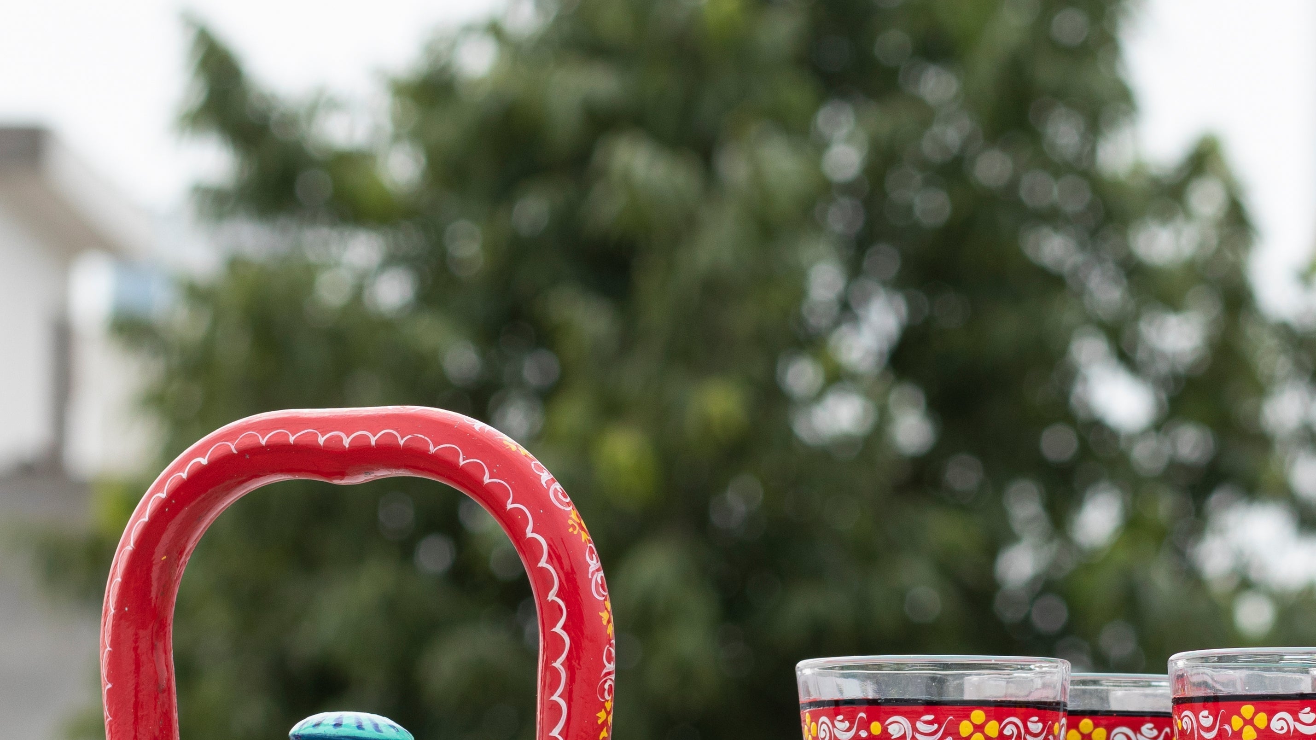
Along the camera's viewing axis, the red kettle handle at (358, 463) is 37 inches out.
